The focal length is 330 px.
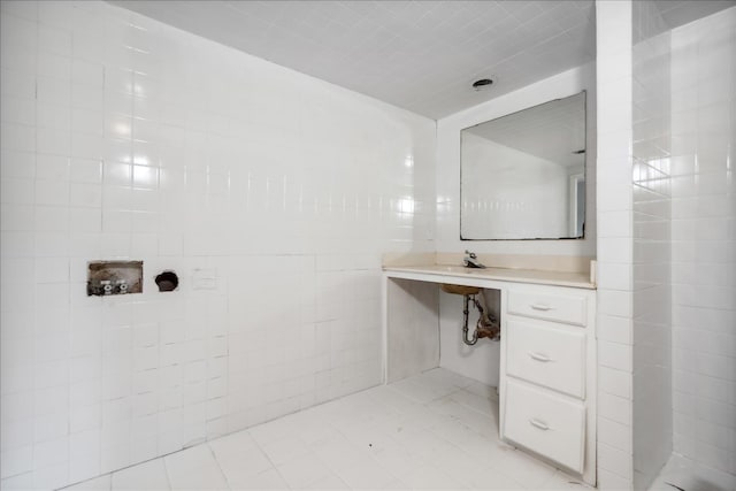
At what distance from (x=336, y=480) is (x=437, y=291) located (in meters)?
1.72

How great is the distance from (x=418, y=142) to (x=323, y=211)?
1.12m

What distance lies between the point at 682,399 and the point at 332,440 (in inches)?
70.6

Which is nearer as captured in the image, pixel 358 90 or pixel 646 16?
pixel 646 16

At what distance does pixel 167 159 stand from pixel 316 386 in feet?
5.18

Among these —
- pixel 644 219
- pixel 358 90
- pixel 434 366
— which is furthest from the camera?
pixel 434 366

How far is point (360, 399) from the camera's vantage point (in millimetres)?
2254

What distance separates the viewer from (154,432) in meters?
1.62

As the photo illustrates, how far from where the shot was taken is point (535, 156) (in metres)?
2.31

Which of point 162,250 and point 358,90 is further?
point 358,90

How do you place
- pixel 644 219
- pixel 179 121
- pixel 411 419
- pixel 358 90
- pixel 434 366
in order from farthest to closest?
pixel 434 366
pixel 358 90
pixel 411 419
pixel 179 121
pixel 644 219

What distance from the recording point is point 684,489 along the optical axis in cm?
146

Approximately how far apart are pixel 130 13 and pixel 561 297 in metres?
2.40

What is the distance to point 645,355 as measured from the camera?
143cm

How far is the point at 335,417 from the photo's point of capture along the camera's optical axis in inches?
79.2

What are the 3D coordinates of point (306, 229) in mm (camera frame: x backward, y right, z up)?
(-2129, -392, 102)

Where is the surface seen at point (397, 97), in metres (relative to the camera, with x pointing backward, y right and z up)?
(-2.48, 0.22, 1.10)

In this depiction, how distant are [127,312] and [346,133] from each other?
1651mm

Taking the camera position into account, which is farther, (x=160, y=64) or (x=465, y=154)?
(x=465, y=154)

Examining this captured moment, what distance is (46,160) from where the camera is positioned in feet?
4.58

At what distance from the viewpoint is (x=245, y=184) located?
1896 mm

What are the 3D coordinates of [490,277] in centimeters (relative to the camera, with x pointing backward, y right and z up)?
(-177, 65, -17)

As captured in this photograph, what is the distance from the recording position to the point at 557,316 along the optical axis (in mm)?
1537
